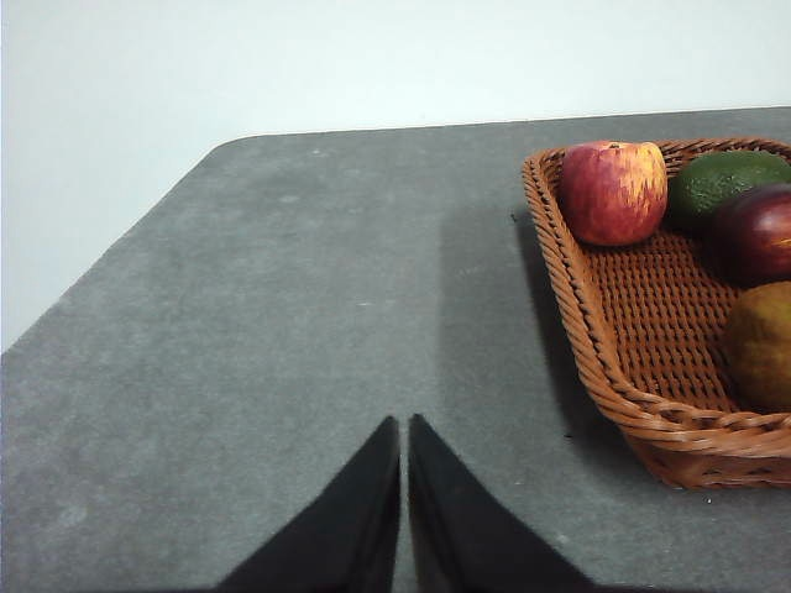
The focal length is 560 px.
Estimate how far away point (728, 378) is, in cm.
27.8
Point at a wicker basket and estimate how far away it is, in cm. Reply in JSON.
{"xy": [593, 358], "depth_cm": 22.2}
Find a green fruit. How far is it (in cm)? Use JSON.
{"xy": [723, 185], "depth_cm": 36.5}
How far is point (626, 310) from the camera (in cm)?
33.1
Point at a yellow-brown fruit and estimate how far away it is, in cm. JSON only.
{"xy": [760, 347], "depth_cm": 24.3}
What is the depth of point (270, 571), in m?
0.070
